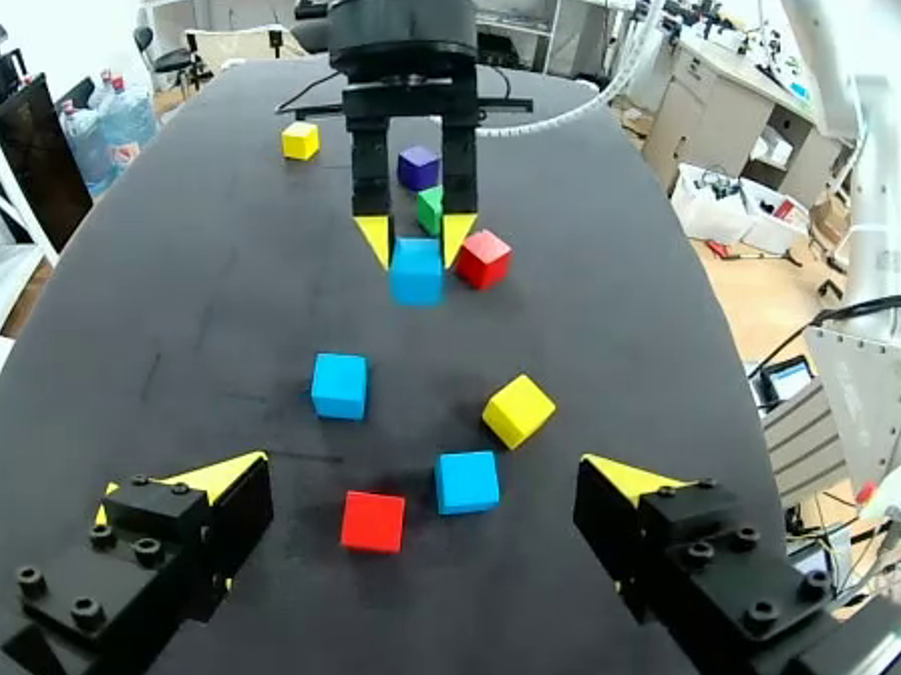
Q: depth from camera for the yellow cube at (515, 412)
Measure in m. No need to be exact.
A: Approx. 0.24 m
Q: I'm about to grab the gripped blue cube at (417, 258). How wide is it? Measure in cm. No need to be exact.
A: Approx. 3 cm
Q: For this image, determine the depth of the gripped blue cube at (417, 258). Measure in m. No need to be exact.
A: Approx. 0.26 m
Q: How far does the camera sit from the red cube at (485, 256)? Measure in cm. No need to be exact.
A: Approx. 32 cm
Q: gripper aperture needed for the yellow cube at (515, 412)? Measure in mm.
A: Approx. 37 mm
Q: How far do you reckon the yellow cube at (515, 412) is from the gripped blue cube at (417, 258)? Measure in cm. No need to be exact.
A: Approx. 11 cm
